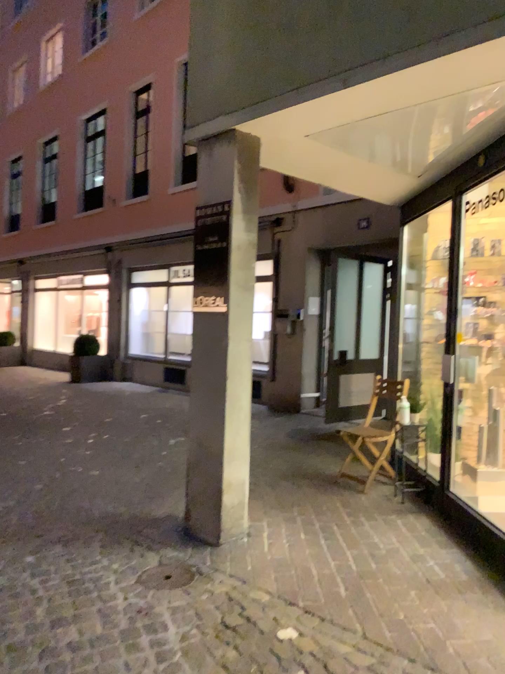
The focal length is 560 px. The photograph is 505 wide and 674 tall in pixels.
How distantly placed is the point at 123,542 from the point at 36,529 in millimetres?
645

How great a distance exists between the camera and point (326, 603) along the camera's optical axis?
2627 mm

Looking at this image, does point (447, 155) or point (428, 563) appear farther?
point (447, 155)

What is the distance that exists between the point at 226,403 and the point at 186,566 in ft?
2.95

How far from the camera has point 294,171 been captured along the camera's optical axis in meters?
3.89

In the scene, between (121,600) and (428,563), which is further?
(428,563)

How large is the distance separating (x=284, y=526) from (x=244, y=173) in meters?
2.22

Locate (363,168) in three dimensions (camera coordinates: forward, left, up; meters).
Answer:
(3.75, -0.75, 1.08)

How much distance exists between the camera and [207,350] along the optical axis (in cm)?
325

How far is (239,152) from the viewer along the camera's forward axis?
3246 mm

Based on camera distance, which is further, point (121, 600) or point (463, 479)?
point (463, 479)

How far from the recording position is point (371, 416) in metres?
4.85

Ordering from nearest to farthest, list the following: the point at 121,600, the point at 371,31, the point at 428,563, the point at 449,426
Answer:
the point at 371,31 → the point at 121,600 → the point at 428,563 → the point at 449,426

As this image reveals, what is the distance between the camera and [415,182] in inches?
159

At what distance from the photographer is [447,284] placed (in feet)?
12.6

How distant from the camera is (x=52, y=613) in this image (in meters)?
2.51

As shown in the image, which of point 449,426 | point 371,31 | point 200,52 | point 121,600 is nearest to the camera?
point 371,31

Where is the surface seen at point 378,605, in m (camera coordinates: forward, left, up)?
(2.62, -0.59, -1.29)

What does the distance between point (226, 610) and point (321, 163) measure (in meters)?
2.70

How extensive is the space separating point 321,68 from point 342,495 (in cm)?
303

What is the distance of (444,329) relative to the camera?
3873 millimetres

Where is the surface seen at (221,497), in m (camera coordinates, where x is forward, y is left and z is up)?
(3.26, 0.18, -0.98)

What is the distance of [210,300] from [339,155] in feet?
4.10
